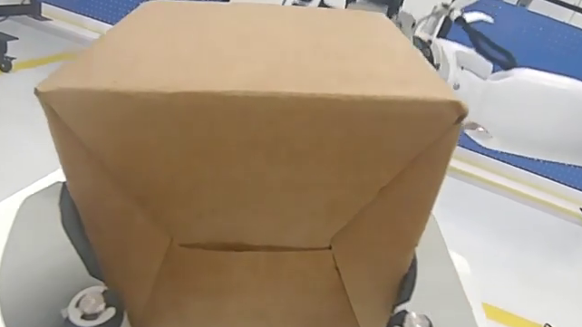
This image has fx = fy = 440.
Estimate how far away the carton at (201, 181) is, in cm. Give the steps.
Actual size ≈ 8.2 cm
Opposite edges: (66, 175), (437, 193)
Size in pixels = sqrt((437 - 66)^2 + (193 - 175)^2) = 371 px
Distance = focal length * actual size / size in pixels = 440 * 8.2 / 371 = 9.7 cm
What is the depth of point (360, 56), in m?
0.098
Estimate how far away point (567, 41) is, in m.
2.480
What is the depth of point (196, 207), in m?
0.100
